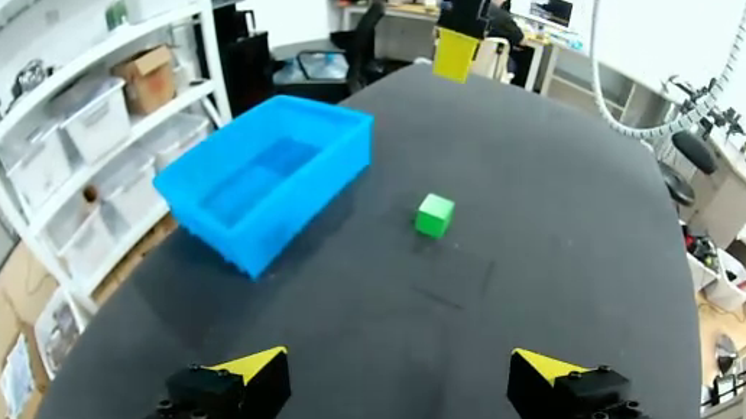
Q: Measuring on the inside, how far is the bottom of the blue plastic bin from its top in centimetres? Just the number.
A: 6.8
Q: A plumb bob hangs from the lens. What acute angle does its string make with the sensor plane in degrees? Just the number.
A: 43
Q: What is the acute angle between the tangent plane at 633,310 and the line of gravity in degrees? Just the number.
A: 90
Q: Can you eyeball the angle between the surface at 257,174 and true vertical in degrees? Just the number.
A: 87
